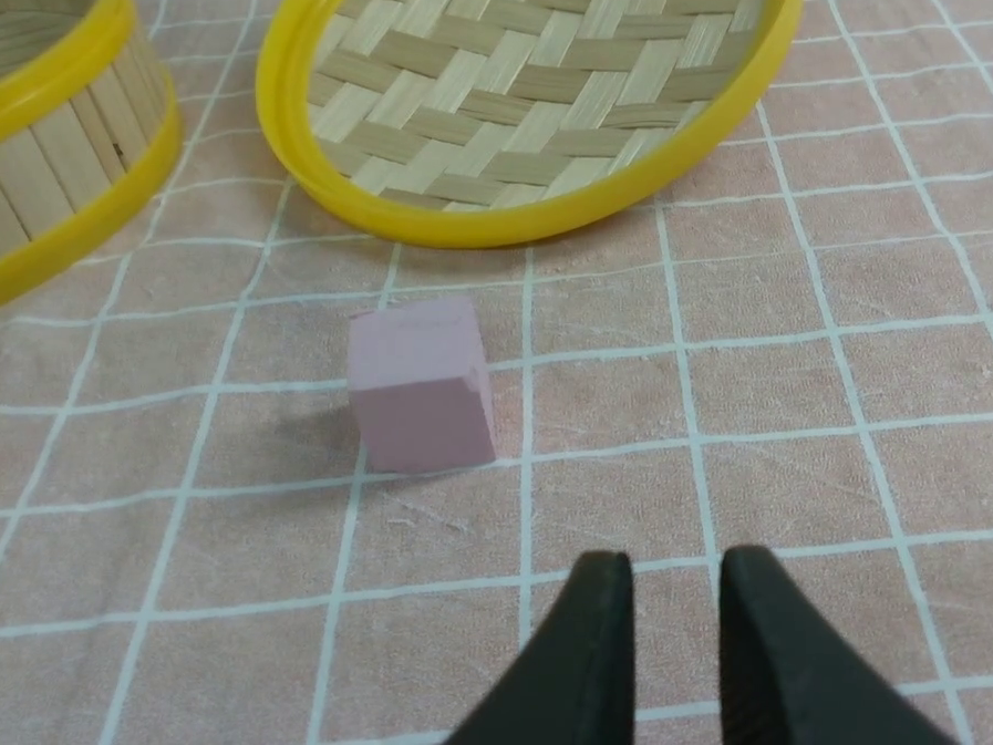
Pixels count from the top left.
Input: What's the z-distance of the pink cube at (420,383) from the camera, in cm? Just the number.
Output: 26.2
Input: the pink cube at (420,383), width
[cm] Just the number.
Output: 3.6
